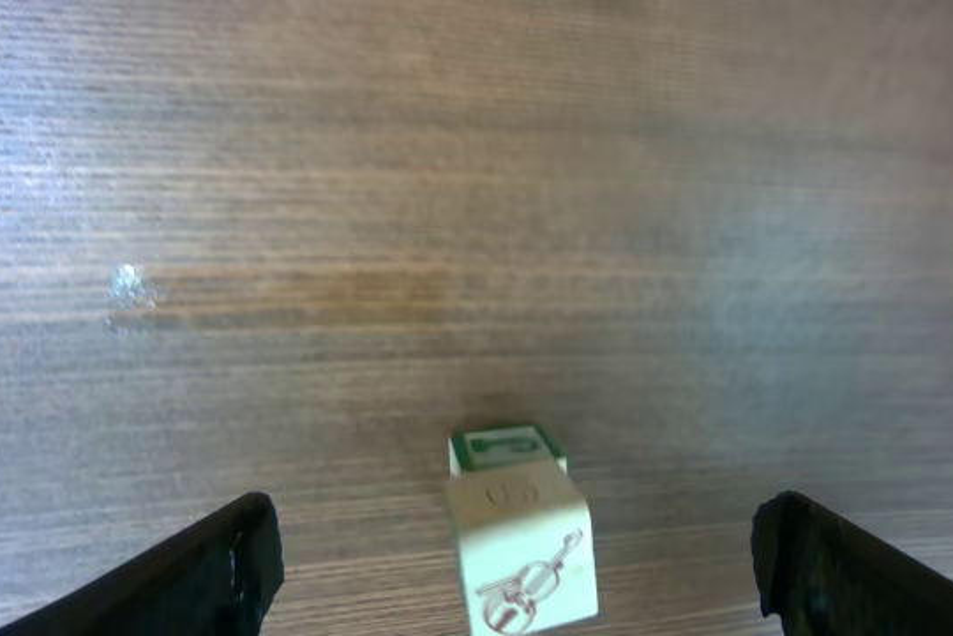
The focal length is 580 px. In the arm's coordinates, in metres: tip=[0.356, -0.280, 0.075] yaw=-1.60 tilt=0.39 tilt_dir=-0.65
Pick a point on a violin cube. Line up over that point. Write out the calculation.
Violin cube: at (516, 504)
Going straight down, the gripper lands at: (460, 389)
Gap right in the image ≈ 0.006 m
Gap up in the image ≈ -0.014 m
Image right, in the arm's axes = (cos(yaw), sin(yaw)) = (cos(-1.60), sin(-1.60)) = (-0.029, -1.000)
Image up, in the arm's axes = (-sin(yaw), cos(yaw)) = (1.000, -0.029)
Move = gap right × image right + gap up × image up = 0.006 × (-0.029, -1.000) + (-0.014) × (1.000, -0.029) = (-0.014, -0.006) m
Target = tip + move = (0.356, -0.280) + (-0.014, -0.006) = (0.342, -0.286) m
Distance to move = √((-0.014)² + (-0.006)²) = 0.015 m
Lined up already (within 0.02 m)? 0.015 < 0.02, so yes
